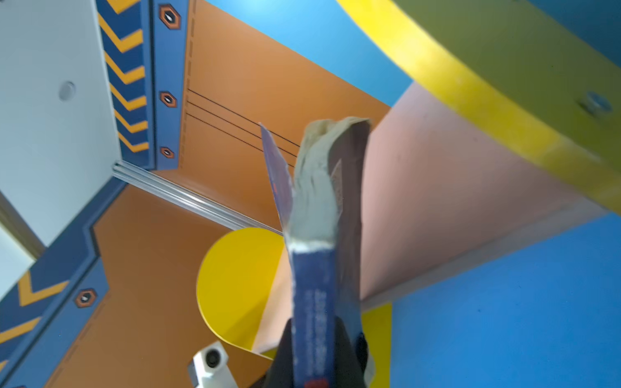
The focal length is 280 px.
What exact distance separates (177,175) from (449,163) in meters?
0.88

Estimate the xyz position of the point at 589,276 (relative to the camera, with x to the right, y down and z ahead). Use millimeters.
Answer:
(296, 81, 298)

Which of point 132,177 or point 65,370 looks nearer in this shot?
point 65,370

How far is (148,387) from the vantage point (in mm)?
705

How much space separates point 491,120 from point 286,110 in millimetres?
554

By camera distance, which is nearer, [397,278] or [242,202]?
[397,278]

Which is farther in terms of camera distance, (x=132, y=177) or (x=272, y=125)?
(x=132, y=177)

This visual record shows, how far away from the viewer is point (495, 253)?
0.13 m

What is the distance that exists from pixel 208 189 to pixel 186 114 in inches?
11.05

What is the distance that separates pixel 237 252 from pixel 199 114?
34.5 cm

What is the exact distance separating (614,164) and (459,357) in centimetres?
41.6

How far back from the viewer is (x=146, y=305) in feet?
2.54

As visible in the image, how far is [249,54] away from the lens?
20.78 inches

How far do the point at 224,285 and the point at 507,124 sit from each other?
49.7 centimetres

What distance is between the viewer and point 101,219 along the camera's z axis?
82.3cm

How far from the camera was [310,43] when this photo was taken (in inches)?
19.05

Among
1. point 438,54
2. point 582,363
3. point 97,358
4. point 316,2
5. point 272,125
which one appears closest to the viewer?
point 438,54

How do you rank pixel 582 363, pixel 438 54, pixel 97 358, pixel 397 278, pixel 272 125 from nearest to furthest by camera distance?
1. pixel 438 54
2. pixel 397 278
3. pixel 582 363
4. pixel 272 125
5. pixel 97 358

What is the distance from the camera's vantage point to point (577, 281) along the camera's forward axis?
0.31m

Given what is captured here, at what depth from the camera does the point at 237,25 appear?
0.49m

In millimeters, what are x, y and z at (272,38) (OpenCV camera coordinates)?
(-71, -269, 493)

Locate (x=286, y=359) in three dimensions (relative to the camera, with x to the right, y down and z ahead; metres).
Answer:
(-0.006, 0.040, 0.076)

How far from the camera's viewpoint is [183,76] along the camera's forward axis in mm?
602
